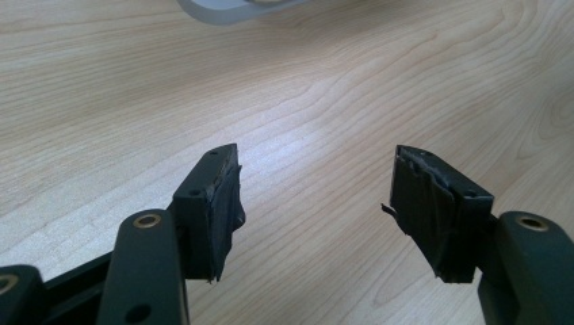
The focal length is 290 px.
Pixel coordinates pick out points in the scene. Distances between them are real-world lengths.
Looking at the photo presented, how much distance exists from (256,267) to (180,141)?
0.077 m

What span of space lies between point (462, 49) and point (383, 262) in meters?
0.226

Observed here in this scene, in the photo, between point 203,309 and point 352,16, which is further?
point 352,16

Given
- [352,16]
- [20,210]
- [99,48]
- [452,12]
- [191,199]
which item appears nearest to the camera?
[191,199]

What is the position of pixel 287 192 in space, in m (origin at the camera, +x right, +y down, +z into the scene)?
(0.000, 0.017, 0.165)

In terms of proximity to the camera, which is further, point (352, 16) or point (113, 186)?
point (352, 16)

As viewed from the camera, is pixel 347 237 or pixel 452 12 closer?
pixel 347 237

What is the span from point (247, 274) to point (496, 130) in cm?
23.7

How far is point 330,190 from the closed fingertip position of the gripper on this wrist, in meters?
0.067

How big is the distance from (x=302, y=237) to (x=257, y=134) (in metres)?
0.064

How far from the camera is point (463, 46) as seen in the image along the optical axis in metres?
0.279

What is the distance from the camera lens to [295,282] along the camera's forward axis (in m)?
0.149

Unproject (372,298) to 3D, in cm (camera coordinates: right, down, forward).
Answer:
(4.6, 7.4, 15.8)

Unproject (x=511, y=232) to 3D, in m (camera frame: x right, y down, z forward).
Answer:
(0.047, 0.015, 0.062)

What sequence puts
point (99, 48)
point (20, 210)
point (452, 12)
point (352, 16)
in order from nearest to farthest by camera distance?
point (20, 210) < point (99, 48) < point (352, 16) < point (452, 12)

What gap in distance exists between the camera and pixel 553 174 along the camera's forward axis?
250 millimetres

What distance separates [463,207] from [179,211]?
0.068m

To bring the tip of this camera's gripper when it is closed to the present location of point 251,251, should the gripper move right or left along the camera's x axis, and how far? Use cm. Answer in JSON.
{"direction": "left", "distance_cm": 2.8}

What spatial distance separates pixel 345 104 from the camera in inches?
8.02

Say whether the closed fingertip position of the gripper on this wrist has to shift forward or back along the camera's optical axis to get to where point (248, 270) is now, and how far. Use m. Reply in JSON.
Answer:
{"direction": "forward", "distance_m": 0.032}

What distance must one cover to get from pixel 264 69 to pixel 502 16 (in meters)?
0.308

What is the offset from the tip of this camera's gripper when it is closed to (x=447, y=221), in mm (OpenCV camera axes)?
(30, 13, -38)

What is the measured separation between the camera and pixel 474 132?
0.238 meters

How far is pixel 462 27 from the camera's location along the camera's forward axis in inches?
11.49

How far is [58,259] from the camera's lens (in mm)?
121

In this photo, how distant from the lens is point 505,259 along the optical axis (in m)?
0.060

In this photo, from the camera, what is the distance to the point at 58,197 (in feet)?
0.425
